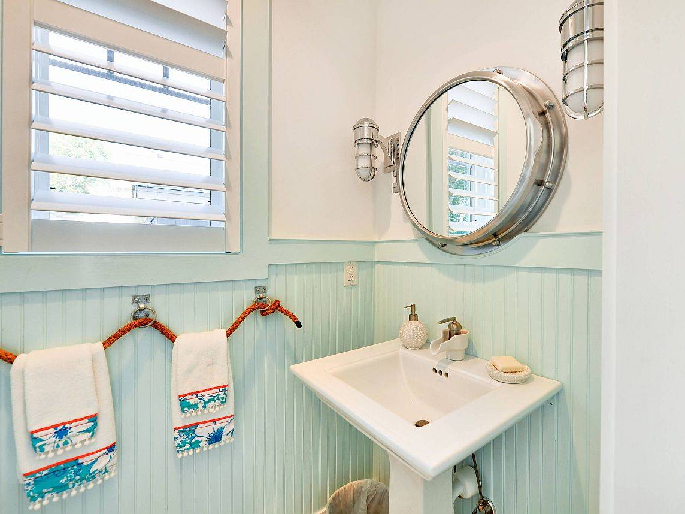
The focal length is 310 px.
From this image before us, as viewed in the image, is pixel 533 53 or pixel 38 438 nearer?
pixel 38 438

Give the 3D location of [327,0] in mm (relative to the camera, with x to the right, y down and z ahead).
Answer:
(-62, -1032, 1235)

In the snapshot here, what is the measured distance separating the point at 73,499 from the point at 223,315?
0.58 meters

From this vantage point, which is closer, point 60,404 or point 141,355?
point 60,404

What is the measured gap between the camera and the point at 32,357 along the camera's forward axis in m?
0.70

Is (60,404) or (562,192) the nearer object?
(60,404)

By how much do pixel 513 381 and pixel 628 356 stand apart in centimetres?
55

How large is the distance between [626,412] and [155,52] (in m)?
1.25

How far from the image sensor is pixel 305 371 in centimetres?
95

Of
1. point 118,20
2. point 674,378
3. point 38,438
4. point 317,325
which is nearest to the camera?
point 674,378

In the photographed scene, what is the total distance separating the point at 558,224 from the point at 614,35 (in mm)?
593

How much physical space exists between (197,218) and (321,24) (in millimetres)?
935

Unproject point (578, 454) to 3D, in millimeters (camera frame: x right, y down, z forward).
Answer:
(608, 510, 805)

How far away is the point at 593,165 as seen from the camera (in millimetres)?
785

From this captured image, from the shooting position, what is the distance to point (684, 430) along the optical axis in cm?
31

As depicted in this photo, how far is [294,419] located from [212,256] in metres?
0.68

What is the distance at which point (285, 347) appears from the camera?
113 centimetres

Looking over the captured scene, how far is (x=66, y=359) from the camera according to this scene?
2.38ft

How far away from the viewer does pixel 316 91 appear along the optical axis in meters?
1.21

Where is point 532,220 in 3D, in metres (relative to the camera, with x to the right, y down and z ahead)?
(0.55, -0.11, 0.91)

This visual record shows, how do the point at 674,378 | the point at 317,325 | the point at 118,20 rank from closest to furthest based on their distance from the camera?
the point at 674,378
the point at 118,20
the point at 317,325

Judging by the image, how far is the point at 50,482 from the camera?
70cm

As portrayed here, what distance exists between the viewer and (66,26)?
2.47ft
